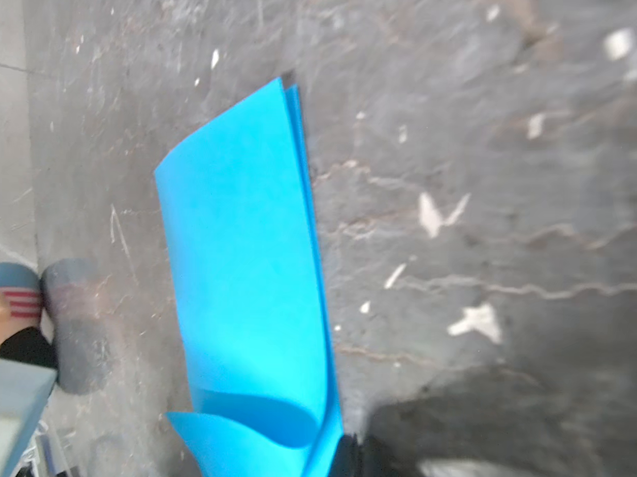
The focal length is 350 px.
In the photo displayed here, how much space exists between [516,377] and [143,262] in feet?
0.68

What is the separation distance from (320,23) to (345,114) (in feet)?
0.09

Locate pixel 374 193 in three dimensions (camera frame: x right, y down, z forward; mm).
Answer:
(15, -11, 89)

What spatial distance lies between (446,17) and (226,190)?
0.307 feet

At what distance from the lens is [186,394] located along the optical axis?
0.18 meters

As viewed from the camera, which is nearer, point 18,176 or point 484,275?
point 484,275

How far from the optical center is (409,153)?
8.1cm

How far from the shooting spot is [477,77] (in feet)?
0.23

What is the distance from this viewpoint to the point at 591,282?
0.179ft

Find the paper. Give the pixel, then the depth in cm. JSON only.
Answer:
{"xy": [250, 265], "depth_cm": 13.0}

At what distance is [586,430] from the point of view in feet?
0.18

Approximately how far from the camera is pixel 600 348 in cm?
5.4

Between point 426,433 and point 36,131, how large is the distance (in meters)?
0.54

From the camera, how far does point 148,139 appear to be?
0.654ft

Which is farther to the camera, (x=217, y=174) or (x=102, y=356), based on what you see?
(x=102, y=356)

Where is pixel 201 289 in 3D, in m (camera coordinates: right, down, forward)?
(-0.050, 0.021, 0.159)

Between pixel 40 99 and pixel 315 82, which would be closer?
pixel 315 82

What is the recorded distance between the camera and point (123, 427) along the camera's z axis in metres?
0.27
